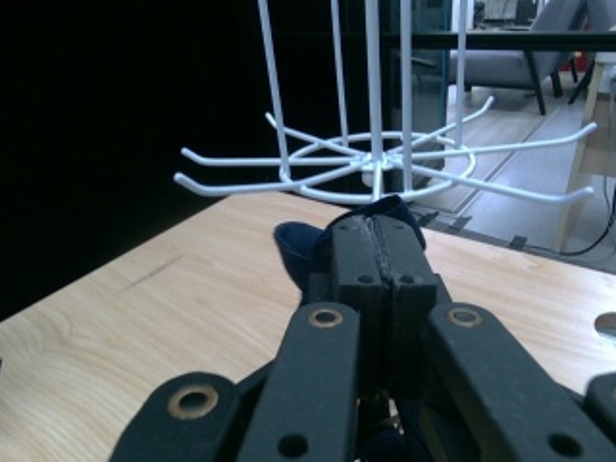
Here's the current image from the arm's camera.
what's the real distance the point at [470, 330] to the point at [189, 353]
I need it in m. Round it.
0.37 m
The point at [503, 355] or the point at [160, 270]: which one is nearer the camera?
the point at [503, 355]
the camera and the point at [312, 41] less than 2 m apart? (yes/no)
yes
